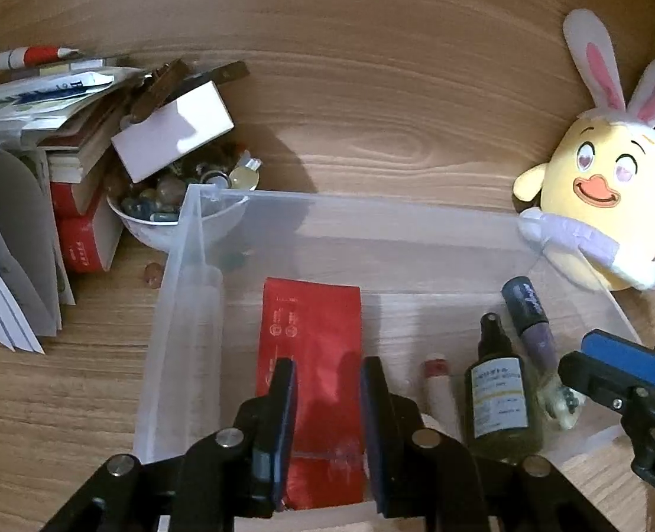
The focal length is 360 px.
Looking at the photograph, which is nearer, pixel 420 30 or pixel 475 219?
pixel 475 219

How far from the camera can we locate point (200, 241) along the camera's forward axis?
18.9 centimetres

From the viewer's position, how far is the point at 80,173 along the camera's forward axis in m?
0.16

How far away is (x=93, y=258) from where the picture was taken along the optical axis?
0.656ft

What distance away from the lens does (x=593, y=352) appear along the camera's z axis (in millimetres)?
151

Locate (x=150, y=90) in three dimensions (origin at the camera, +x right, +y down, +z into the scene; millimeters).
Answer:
(-98, -98, 168)

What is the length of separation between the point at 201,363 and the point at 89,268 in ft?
0.37

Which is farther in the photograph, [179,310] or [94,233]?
[94,233]

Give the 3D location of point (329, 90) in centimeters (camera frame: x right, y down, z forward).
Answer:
(0.1, -14.1, 26.8)

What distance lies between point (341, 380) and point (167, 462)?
11.8 cm

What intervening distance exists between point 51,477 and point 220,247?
6.55 inches

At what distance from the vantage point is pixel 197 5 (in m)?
0.20

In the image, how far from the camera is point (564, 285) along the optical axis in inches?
8.89

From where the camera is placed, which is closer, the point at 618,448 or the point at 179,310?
the point at 179,310

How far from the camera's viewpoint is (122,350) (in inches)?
7.42

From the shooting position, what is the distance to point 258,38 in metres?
0.23

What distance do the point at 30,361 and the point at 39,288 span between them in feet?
0.16

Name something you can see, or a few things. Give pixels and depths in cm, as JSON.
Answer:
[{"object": "red foil pouch", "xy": [311, 345], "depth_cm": 18.5}]
